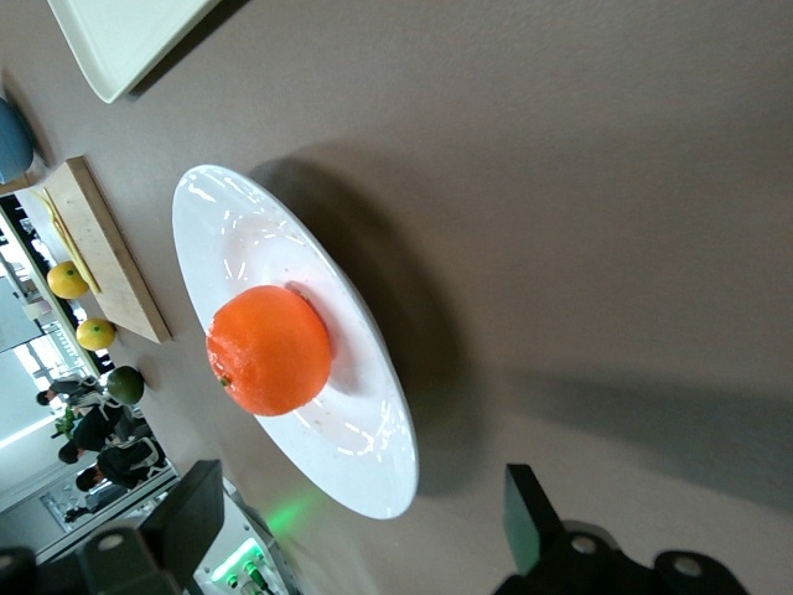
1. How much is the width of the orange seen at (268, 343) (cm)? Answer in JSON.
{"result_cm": 6.5}
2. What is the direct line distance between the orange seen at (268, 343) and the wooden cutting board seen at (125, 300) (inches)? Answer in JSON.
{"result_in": 19.3}
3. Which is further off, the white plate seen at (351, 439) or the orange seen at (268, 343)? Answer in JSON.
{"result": "white plate"}
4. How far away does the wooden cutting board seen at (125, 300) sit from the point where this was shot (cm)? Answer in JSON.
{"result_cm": 64.1}
